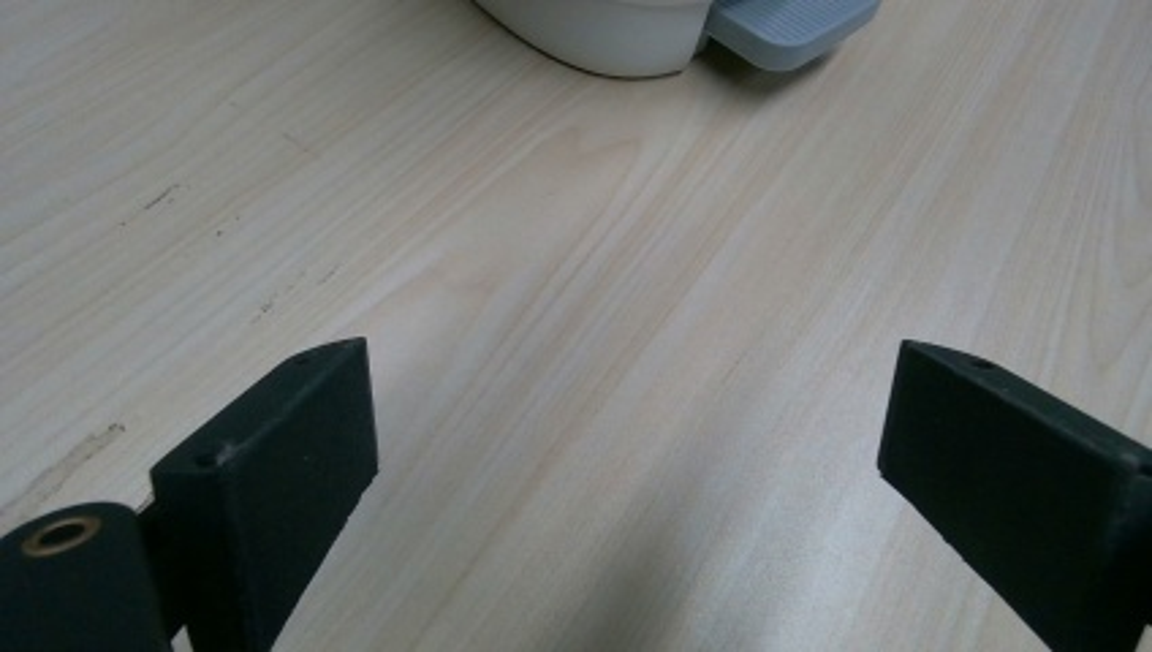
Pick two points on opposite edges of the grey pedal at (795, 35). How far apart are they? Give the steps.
Physical size ≈ 5.3 cm
Endpoints: (707, 35), (849, 35)
Size in the image = 849 - 707 = 142 px
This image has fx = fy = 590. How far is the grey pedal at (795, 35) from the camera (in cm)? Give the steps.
Distance = focal length × physical size / size in the image = 590 × 5.3 / 142 = 22.0 cm
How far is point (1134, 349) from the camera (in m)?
0.19
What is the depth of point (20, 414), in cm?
15.5
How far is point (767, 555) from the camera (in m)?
0.15
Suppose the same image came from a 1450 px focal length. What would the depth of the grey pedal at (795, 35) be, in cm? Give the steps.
Distance = focal length × physical size / size in the image = 1450 × 5.3 / 142 = 54.1 cm
